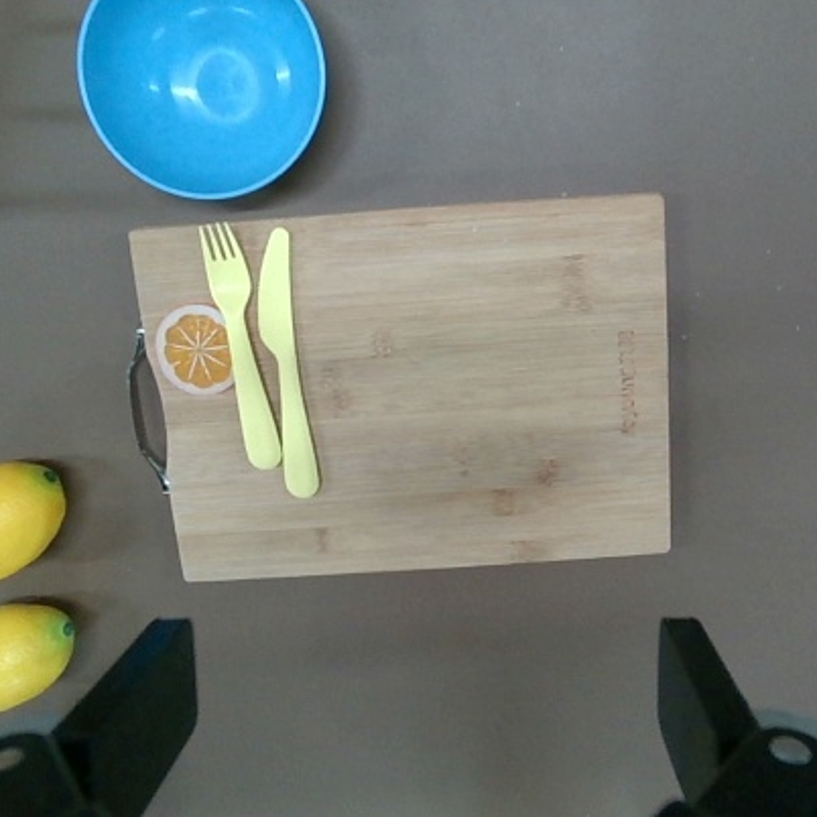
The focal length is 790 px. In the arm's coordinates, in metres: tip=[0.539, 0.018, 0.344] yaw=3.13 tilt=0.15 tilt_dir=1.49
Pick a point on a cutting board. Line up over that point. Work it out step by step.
Cutting board: at (482, 340)
Where the gripper would land: (466, 312)
Offset right in the picture ~ 0.010 m
Offset up in the picture ~ -0.019 m
Picture right, in the arm's axes = (cos(yaw), sin(yaw)) = (cos(3.13), sin(3.13)) = (-1.000, 0.012)
Picture up, in the arm's axes = (-sin(yaw), cos(yaw)) = (-0.012, -1.000)
Move = offset right * picture right + offset up * picture up = 0.010 * (-1.000, 0.012) + (-0.019) * (-0.012, -1.000) = (-0.010, 0.019) m
Target = tip + move = (0.539, 0.018) + (-0.010, 0.019) = (0.529, 0.037) m
Distance to move = sqrt((-0.010)**2 + 0.019**2) = 0.021 m
Lined up before moving (within 0.02 m)? 0.021 >= 0.02, so no
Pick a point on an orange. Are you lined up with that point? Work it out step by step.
Orange: at (194, 350)
Where the gripper would land: (466, 312)
Offset right in the picture ~ -0.170 m
Offset up in the picture ~ -0.019 m
Picture right, in the arm's axes = (cos(yaw), sin(yaw)) = (cos(3.13), sin(3.13)) = (-1.000, 0.012)
Picture up, in the arm's axes = (-sin(yaw), cos(yaw)) = (-0.012, -1.000)
Move = offset right * picture right + offset up * picture up = -0.170 * (-1.000, 0.012) + (-0.019) * (-0.012, -1.000) = (0.170, 0.017) m
Target = tip + move = (0.539, 0.018) + (0.170, 0.017) = (0.709, 0.035) m
Distance to move = sqrt(0.170**2 + 0.017**2) = 0.171 m
Lined up (within 0.02 m)? 0.171 >= 0.02, so no
